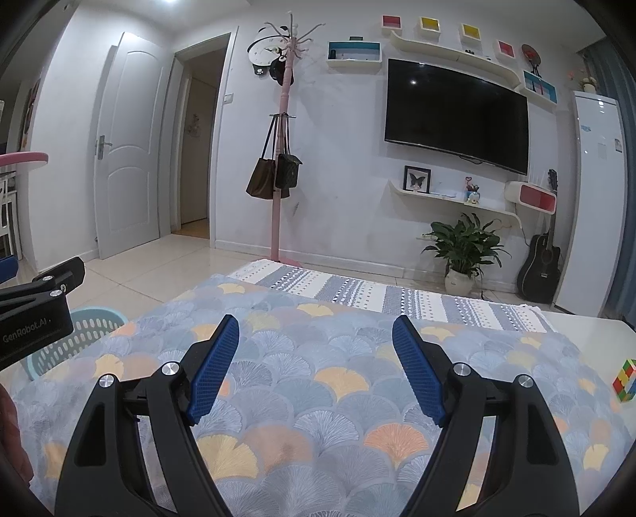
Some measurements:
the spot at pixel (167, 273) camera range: 1.384 m
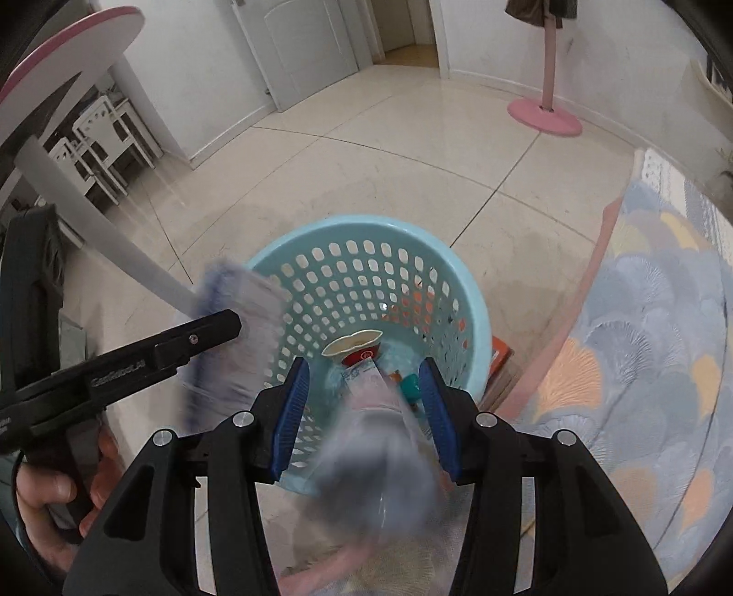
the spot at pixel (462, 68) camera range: 1.145 m
